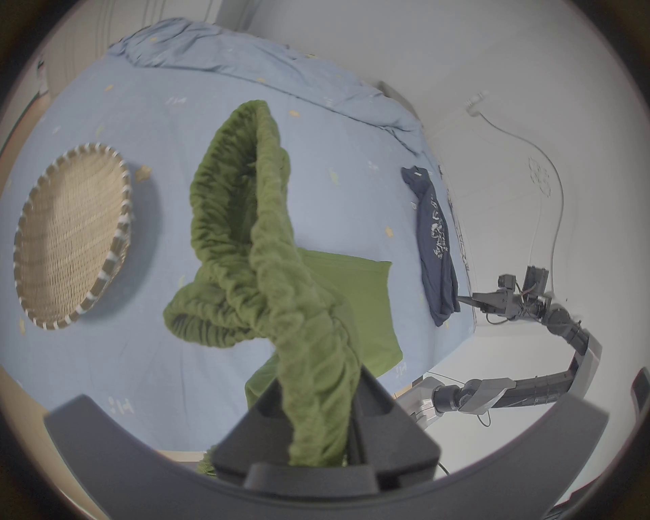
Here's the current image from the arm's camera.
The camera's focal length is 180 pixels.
- range to the spot at pixel (400,261) (millimetres): 501
- nearer the camera, the spot at pixel (392,302) or the spot at pixel (355,136): spot at pixel (392,302)
- deeper object, the spot at pixel (393,238) vs the spot at pixel (352,223): spot at pixel (393,238)
- the spot at pixel (417,301) depth (from camera) (millimetres): 507
- measured depth of the spot at pixel (456,162) (millimetres): 859
